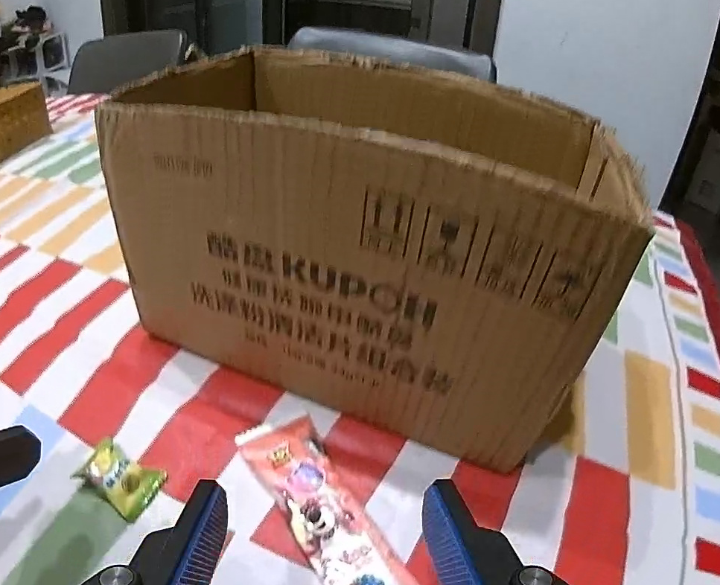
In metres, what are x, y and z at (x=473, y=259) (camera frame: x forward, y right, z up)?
(0.151, 0.038, 0.012)

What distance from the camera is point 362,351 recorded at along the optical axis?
199 millimetres

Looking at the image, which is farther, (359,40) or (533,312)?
(359,40)

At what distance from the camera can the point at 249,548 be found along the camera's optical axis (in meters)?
0.18

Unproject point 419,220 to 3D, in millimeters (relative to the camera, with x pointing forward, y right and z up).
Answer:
(150, 20, 24)

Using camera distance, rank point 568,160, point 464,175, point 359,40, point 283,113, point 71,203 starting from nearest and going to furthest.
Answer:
point 464,175 → point 568,160 → point 283,113 → point 71,203 → point 359,40

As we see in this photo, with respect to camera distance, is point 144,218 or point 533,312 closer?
point 533,312

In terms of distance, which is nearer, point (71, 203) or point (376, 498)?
point (376, 498)

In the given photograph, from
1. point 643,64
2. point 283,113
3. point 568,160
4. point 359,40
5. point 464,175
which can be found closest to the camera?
point 464,175

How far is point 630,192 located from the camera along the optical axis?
0.502 feet

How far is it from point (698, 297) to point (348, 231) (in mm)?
410

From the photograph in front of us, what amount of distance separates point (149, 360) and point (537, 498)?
9.28 inches

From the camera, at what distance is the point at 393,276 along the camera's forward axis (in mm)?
169

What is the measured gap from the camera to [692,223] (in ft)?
7.82

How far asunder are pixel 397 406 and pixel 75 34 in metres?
2.29

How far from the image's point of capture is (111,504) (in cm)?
18.2

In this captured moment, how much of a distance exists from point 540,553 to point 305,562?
0.376ft

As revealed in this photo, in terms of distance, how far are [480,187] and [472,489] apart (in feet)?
0.50

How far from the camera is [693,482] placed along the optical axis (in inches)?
8.55

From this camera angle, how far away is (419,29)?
141.7 cm

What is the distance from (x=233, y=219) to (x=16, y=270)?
27.9 centimetres

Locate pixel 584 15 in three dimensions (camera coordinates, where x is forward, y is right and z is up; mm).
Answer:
(964, 606, 769)

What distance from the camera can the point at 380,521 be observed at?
19.4cm
